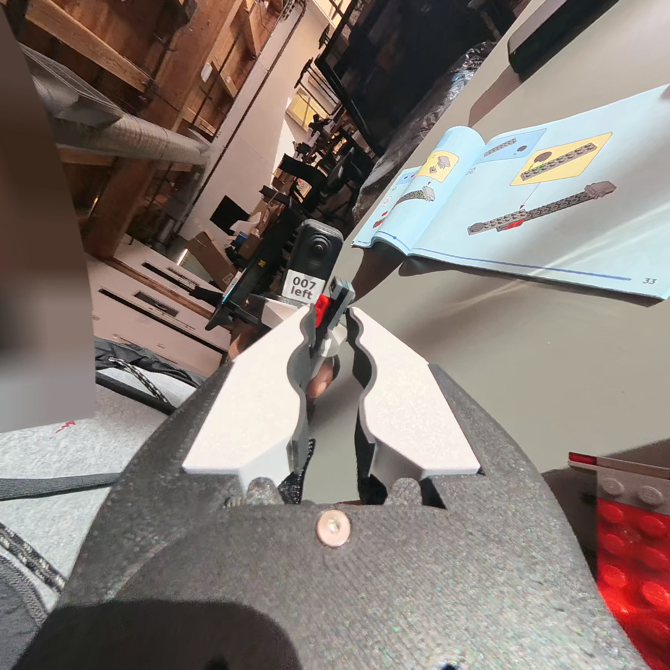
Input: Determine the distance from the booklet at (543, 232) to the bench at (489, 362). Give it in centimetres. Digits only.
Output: 8.9
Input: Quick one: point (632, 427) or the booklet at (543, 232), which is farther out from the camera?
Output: booklet at (543, 232)
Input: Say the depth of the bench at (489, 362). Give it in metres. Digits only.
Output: 0.157
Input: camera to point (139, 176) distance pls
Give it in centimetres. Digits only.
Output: 449.9
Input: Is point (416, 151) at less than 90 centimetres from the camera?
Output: yes
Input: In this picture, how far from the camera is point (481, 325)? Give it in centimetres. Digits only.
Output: 17.5
